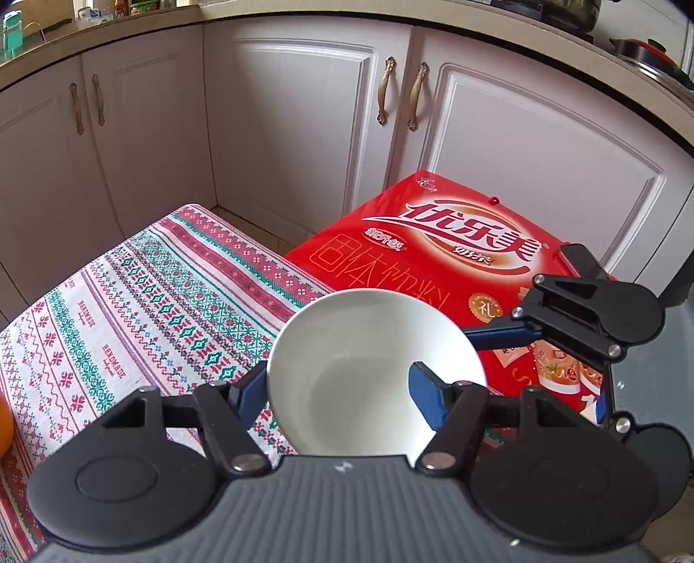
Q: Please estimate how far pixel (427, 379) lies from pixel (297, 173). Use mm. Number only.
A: 779
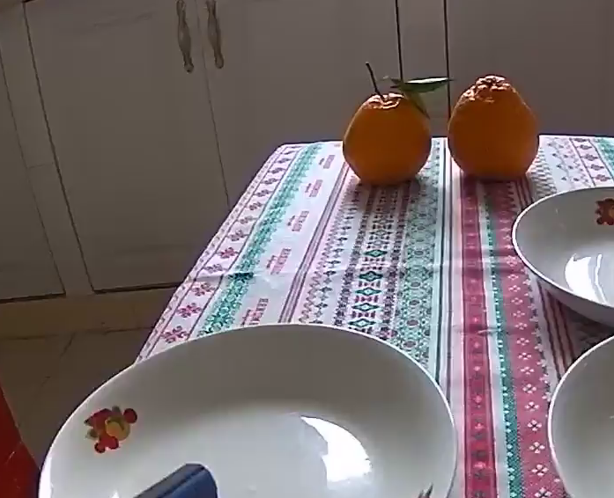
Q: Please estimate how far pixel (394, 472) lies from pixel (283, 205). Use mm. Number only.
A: 334
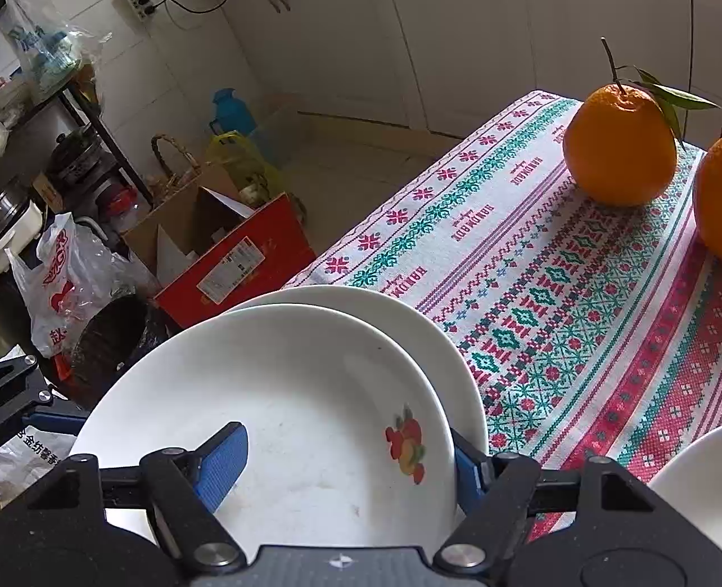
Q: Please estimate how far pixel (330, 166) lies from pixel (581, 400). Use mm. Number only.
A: 1388
